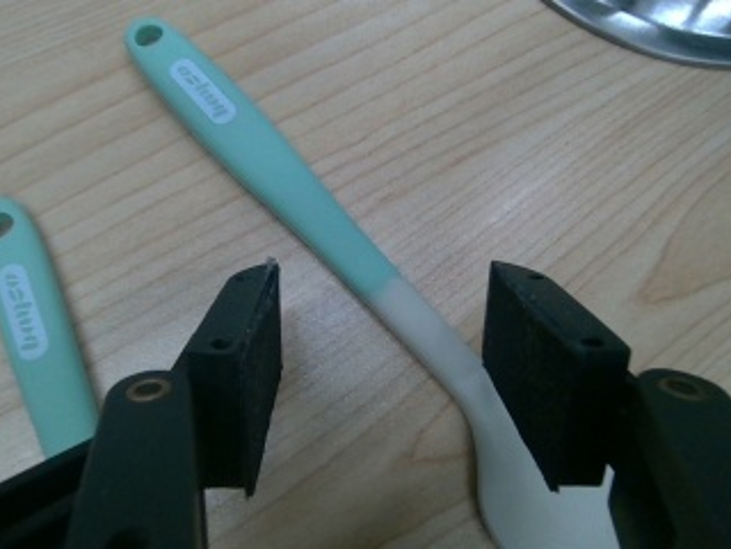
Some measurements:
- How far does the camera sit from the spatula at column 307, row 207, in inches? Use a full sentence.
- The distance from the camera to the spatula at column 307, row 207 is 4.8 inches.
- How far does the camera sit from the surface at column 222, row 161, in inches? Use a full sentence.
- The distance from the camera to the surface at column 222, row 161 is 5.0 inches.
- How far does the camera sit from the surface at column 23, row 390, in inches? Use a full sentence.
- The distance from the camera to the surface at column 23, row 390 is 4.1 inches.
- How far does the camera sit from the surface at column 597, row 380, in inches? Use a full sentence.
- The distance from the camera to the surface at column 597, row 380 is 2.7 inches.
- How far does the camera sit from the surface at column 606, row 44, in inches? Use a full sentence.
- The distance from the camera to the surface at column 606, row 44 is 5.9 inches.
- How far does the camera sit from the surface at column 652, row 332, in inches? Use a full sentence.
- The distance from the camera to the surface at column 652, row 332 is 4.9 inches.
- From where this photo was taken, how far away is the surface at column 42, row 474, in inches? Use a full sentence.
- Along the camera's viewing axis, the surface at column 42, row 474 is 2.3 inches out.
